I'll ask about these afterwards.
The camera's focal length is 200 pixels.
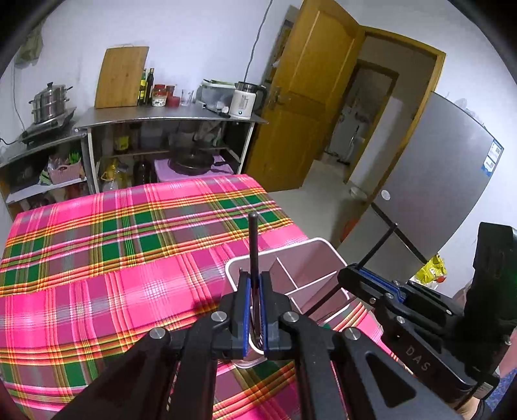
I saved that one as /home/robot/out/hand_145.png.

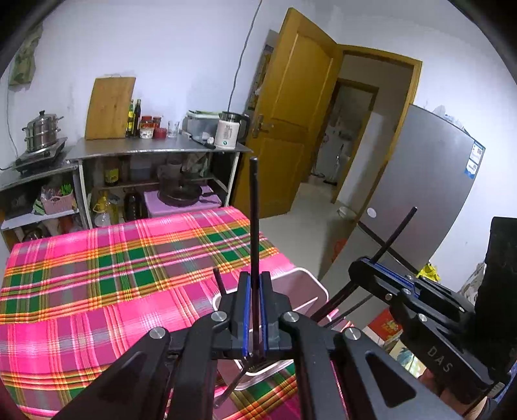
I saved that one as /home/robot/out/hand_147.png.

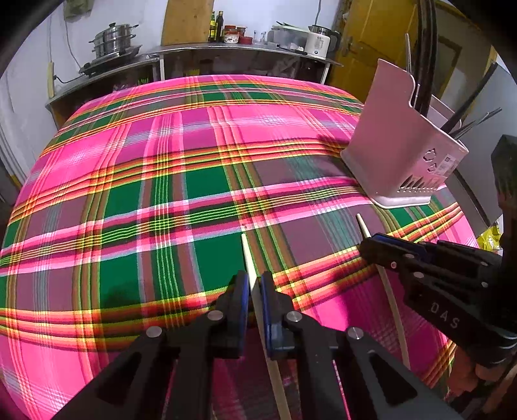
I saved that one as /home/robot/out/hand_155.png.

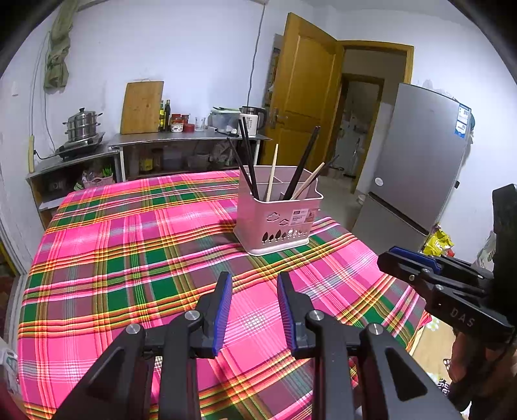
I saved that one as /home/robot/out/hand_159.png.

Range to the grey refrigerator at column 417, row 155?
77.3 cm

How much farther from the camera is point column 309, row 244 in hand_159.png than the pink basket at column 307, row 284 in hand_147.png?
14.3 cm

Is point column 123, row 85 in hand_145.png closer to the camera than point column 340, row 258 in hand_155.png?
no

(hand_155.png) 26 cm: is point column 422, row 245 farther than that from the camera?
no

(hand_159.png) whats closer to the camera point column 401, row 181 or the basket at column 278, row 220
the basket at column 278, row 220

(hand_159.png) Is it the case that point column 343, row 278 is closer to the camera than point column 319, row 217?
yes

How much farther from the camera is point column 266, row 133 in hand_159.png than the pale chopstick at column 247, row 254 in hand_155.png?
141.7 cm

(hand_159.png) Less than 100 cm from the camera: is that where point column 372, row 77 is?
no

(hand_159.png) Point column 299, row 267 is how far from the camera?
35.9 cm

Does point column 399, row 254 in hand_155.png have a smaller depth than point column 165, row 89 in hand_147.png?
yes

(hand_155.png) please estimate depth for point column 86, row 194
14.3 cm

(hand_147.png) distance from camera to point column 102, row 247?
36.1 cm

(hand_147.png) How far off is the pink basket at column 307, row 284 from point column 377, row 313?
114.9 cm

